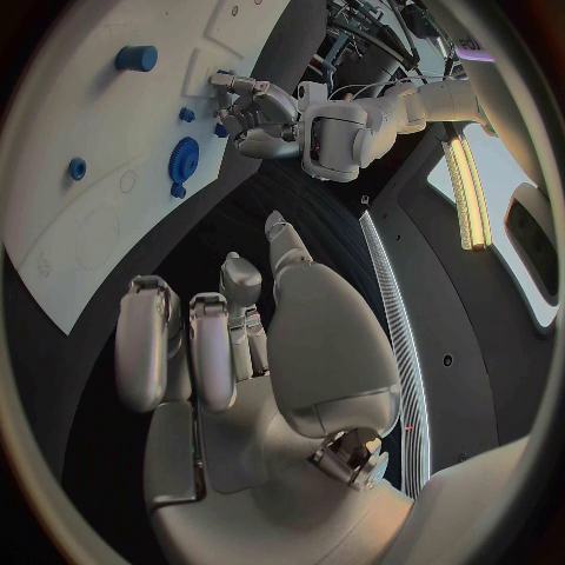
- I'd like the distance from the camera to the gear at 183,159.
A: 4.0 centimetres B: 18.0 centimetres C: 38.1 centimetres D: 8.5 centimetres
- B
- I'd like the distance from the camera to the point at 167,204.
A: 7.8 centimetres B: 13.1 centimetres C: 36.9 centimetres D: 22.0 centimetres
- D
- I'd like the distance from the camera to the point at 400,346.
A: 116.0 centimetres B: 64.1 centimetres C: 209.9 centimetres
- A
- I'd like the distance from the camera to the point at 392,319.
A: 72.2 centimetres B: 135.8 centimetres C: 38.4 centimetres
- B
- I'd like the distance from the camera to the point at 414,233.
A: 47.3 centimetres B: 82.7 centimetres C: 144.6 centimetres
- C
